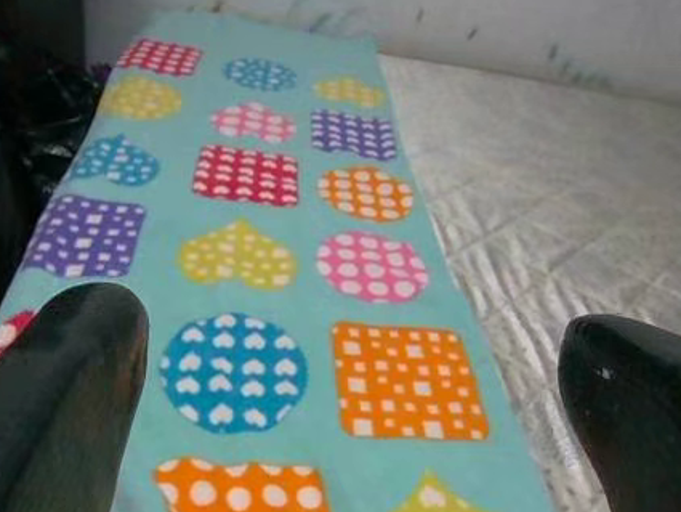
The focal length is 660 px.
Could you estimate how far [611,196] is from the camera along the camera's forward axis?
996 millimetres

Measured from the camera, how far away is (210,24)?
1.226 meters

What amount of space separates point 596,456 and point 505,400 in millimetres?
530

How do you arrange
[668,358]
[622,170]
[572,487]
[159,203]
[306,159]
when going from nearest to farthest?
[668,358]
[572,487]
[159,203]
[306,159]
[622,170]

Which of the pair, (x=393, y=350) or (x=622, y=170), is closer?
(x=393, y=350)

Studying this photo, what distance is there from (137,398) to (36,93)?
0.959m

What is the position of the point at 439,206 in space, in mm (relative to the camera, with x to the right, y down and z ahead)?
(132, -66, 870)

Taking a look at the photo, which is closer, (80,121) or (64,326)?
(64,326)

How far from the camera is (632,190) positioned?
1032 millimetres

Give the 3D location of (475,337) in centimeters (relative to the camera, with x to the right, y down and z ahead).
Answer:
(13.7, 8.4, 66.0)

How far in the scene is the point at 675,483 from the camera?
2.80 inches

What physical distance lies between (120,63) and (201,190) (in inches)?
14.32

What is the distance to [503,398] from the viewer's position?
0.597 metres

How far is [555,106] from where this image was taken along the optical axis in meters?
1.281

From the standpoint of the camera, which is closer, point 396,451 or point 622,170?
point 396,451

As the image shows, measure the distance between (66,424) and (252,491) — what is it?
0.429 meters

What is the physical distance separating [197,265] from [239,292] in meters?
0.058

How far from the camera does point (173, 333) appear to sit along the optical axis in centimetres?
57.8

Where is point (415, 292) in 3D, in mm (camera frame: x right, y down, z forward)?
(81, 40, 701)

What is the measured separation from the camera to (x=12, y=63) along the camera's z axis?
3.179 ft

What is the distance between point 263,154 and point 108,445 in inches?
32.05

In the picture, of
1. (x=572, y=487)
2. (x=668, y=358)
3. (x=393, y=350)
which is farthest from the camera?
(x=393, y=350)

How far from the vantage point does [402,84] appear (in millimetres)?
1209
